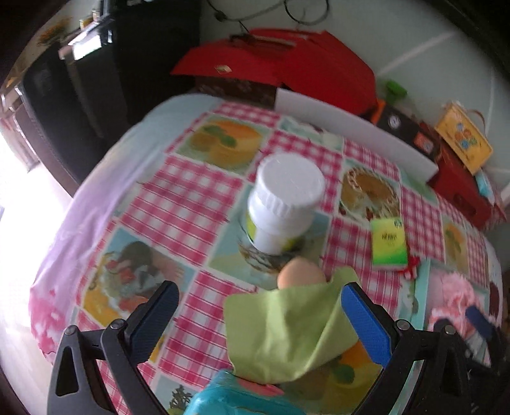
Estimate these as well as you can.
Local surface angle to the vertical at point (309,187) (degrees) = 88
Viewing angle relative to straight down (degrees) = 30
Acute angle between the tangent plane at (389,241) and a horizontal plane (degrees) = 30
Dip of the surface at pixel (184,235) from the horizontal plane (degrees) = 0
